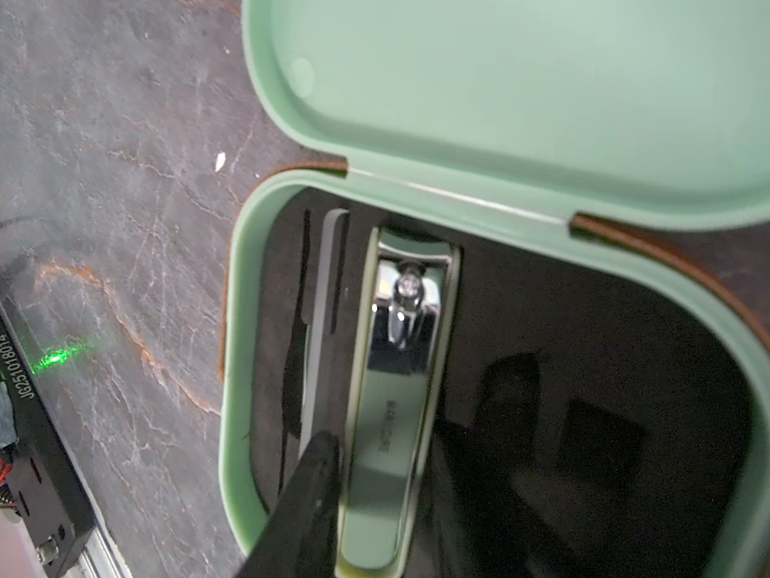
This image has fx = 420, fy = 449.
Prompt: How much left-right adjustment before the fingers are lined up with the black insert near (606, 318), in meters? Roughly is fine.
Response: The lateral move that lines the hand up with the black insert near (606, 318) is 0.04 metres right.

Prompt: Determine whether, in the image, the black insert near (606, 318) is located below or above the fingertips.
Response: The black insert near (606, 318) appears above the fingertips in the image.

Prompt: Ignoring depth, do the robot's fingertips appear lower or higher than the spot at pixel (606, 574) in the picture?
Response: In the picture, the robot's fingertips appear higher than the spot at pixel (606, 574).

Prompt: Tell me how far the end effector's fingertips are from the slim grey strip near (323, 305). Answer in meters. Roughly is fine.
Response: The Euclidean distance from the gripper fingertips to the slim grey strip near (323, 305) is 0.04 metres.

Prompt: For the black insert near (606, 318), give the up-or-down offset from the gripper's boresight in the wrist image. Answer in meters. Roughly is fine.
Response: In the wrist camera image, the vertical offset of the black insert near (606, 318) from the gripper's pointing line is 0.04 metres up.

